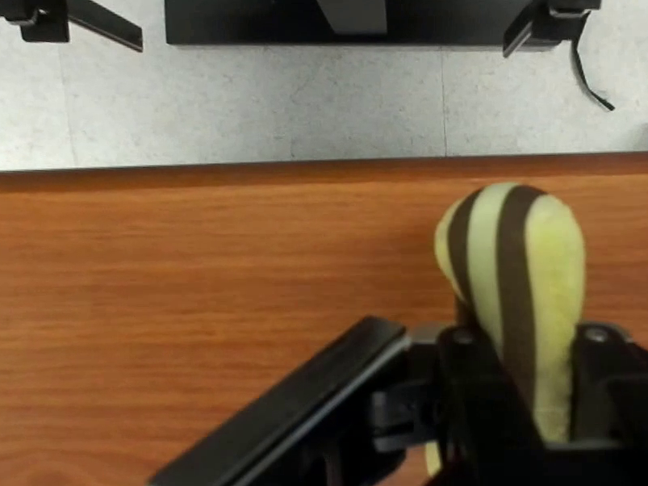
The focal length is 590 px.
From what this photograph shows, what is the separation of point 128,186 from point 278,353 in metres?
0.09

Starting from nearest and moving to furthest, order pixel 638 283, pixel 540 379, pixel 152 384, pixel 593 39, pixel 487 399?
pixel 487 399, pixel 540 379, pixel 638 283, pixel 152 384, pixel 593 39

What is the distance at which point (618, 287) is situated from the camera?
21.2cm

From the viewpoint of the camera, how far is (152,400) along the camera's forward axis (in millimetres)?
246

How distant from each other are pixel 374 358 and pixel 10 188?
183 millimetres

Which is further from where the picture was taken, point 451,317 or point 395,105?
point 395,105

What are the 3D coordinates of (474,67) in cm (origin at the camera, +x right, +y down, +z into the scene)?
(23.4, -27.3, 90.0)

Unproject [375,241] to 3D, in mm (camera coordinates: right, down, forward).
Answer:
(20, 0, 224)

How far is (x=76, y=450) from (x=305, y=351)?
102 millimetres

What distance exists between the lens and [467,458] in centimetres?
8.6

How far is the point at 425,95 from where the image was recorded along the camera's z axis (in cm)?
91.9

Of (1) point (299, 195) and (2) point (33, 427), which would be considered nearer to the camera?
(1) point (299, 195)

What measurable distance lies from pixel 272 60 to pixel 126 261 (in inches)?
30.47

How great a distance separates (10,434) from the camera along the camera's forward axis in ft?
0.84

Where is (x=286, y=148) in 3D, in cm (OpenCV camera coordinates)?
(-5.9, -15.2, 97.0)

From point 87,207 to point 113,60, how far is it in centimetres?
84.6

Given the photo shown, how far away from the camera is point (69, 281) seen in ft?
0.80

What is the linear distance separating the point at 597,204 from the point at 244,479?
0.17m

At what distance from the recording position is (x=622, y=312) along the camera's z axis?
8.39 inches

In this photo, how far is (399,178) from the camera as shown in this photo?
0.725 ft

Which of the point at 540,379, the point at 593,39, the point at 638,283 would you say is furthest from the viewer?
the point at 593,39

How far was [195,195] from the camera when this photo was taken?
0.23 metres

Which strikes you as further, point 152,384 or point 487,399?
point 152,384
